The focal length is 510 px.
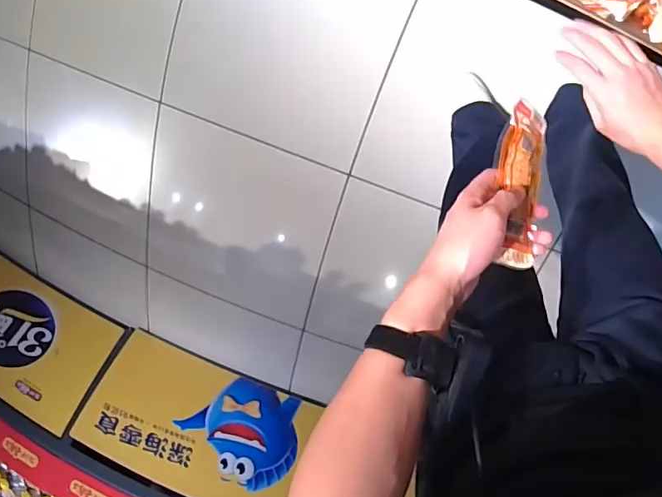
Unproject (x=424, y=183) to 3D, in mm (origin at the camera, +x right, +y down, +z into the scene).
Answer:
(232, -159, 1248)

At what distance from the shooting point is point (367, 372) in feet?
1.26

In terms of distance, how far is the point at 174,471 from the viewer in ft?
4.84

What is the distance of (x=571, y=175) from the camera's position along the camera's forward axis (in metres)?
0.84

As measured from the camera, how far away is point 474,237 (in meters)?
0.40

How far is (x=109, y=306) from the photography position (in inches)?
75.58

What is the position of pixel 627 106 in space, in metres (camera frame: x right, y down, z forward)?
(0.274, -0.137, 0.412)

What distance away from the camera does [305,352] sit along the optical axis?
1753 millimetres

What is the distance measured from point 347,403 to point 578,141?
0.73 m

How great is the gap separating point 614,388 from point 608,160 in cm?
53.9

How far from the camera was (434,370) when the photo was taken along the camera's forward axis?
0.39 m

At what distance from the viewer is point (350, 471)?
1.139 ft

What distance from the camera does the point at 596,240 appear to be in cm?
61.9

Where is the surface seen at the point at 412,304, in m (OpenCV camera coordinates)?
(0.064, 0.044, 0.401)
